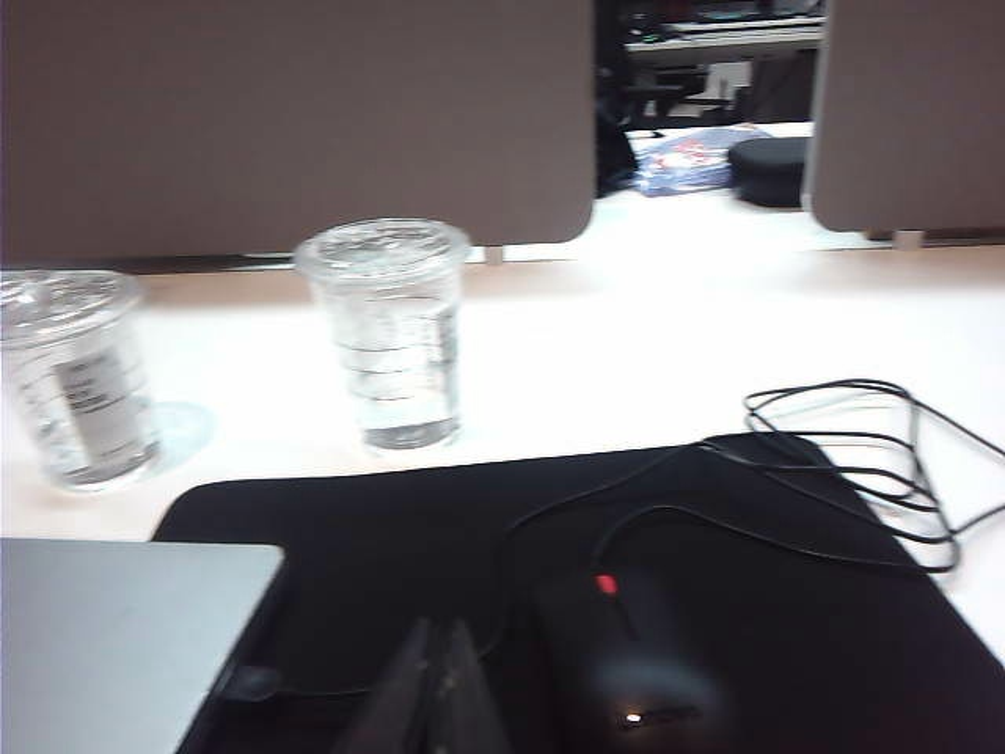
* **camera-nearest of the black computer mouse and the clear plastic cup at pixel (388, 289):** the black computer mouse
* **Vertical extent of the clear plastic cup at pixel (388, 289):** 5.0 inches
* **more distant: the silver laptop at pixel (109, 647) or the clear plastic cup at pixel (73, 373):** the clear plastic cup
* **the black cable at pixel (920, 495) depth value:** 14.6 inches
